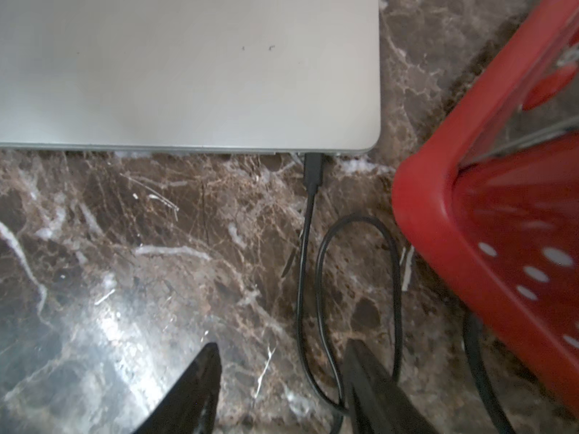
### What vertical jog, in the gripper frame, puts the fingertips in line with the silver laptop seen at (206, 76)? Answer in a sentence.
For the arm to point straight at the silver laptop seen at (206, 76), its up/down shift in the gripper's own frame is 92 millimetres up.

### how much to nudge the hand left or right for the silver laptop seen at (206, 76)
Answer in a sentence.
The TCP must translate sideways to align with the silver laptop seen at (206, 76), by 42 millimetres to the left.

